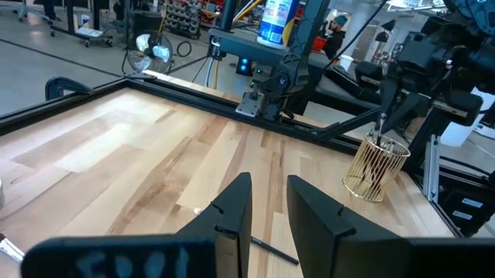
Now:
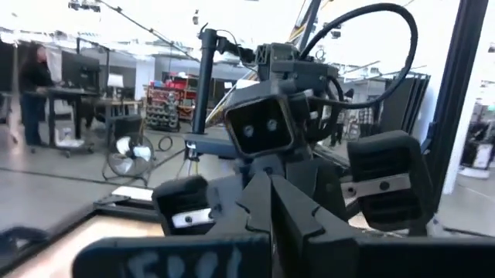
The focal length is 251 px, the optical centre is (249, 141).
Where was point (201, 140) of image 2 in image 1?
[227, 38]
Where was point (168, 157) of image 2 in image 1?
[185, 63]
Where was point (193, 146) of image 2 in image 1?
[218, 44]
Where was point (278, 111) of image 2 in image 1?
moved
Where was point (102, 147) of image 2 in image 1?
[121, 43]
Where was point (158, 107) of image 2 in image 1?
[180, 8]
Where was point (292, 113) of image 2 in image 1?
moved
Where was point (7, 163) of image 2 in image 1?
[29, 42]
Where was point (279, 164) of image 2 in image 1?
moved
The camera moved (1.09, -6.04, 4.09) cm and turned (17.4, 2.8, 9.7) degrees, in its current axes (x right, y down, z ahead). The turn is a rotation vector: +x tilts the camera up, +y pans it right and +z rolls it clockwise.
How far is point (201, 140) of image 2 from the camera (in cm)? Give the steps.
Same point in image 1: (227, 38)
Lens distortion: small
Without the rotation = (227, 38) rotated by (-17.4, -2.8, -9.7) degrees = (207, 124)
Shift in y = 124 - 140 = -16 px
Pixels from centre = 124 - 141 = -17 px
Depth = (focal length · move down - pixels from centre · move ahead) / shift = (251 · (-6.04) - (-17) · 4.09) / (-16) = (-1516.04 - (-69.53)) / (-16) = -1446.51 / (-16) = 90.4 cm
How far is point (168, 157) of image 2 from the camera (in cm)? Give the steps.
Same point in image 1: (185, 63)
Lens distortion: small
Without the rotation = (185, 63) rotated by (-17.4, -2.8, -9.7) degrees = (169, 153)
Shift in y = 153 - 157 = -4 px, too small to triangulate
Depth ≈ 386.1 cm
